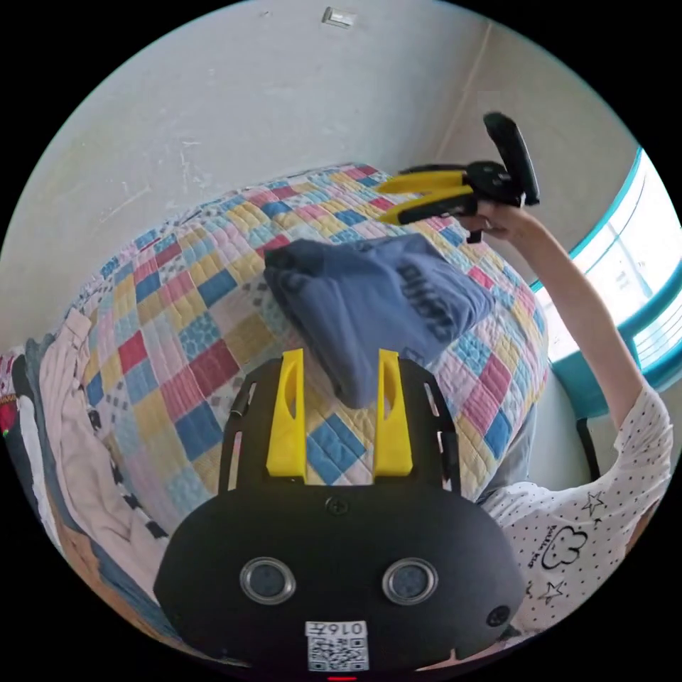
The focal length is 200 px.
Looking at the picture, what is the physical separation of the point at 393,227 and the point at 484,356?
39.4 cm

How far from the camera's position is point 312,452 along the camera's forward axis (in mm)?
249

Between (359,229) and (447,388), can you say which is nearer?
(447,388)

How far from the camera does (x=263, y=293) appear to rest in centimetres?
34.2

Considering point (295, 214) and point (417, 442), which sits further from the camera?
point (295, 214)

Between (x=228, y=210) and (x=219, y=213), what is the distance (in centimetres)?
2.6

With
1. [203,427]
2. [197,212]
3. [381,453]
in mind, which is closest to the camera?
[381,453]

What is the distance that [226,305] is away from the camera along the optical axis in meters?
0.325

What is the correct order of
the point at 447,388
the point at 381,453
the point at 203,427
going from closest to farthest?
1. the point at 381,453
2. the point at 203,427
3. the point at 447,388

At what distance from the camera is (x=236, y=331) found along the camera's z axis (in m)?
0.309

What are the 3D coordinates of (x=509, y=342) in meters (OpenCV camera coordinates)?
(0.376, -0.011, 0.357)

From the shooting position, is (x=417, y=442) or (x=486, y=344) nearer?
(x=417, y=442)

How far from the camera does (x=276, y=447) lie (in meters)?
0.066

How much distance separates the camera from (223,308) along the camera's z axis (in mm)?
322

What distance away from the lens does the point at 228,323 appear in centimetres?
31.2

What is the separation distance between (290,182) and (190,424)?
2.364 feet

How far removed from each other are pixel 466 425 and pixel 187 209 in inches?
34.59

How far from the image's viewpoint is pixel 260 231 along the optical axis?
1.330 feet

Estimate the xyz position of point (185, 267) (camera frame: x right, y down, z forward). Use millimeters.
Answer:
(-364, -181, 347)

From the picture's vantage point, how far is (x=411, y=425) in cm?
7.3

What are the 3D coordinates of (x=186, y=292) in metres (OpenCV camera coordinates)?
(-0.326, -0.112, 0.326)

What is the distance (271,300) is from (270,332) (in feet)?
0.209

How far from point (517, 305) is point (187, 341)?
75.8 cm
